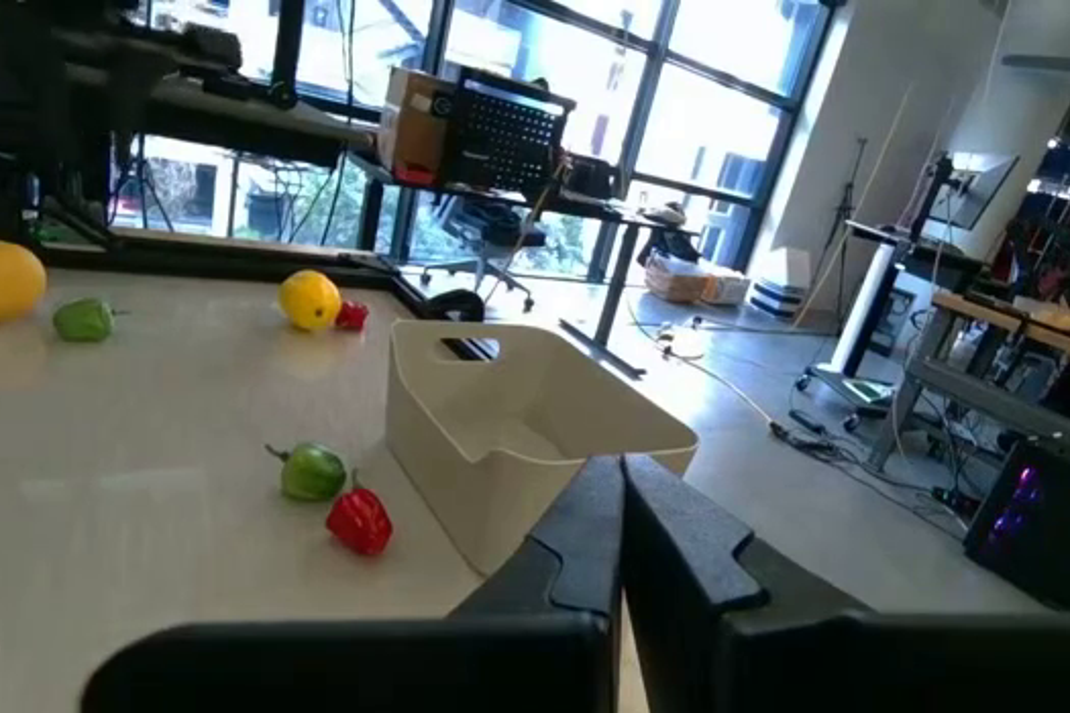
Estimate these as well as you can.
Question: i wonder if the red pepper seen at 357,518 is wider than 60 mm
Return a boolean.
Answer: false

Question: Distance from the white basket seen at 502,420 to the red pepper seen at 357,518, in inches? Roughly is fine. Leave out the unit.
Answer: 8

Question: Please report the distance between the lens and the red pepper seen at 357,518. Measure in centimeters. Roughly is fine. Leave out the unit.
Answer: 34

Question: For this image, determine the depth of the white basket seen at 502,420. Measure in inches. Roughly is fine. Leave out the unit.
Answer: 21

